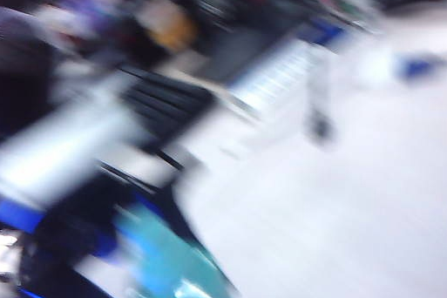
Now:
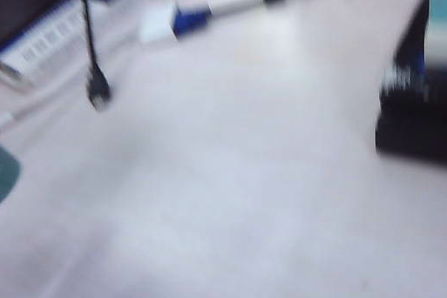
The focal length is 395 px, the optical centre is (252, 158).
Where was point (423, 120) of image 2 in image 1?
out of view
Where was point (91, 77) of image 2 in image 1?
[310, 113]
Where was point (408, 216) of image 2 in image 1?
out of view
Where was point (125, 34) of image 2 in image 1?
[342, 76]
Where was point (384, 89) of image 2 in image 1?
out of view
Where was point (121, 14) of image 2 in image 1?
[339, 56]
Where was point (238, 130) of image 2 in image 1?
out of view
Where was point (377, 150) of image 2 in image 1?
out of view
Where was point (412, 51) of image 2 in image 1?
out of view
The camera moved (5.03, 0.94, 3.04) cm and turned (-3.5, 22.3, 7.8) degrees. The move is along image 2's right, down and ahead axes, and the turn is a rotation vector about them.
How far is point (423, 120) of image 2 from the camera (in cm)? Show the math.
Same point in image 1: out of view, so can't triangulate
Depth ≈ 22.4 cm
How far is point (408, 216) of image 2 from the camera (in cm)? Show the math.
Same point in image 1: out of view, so can't triangulate
Depth ≈ 22.2 cm
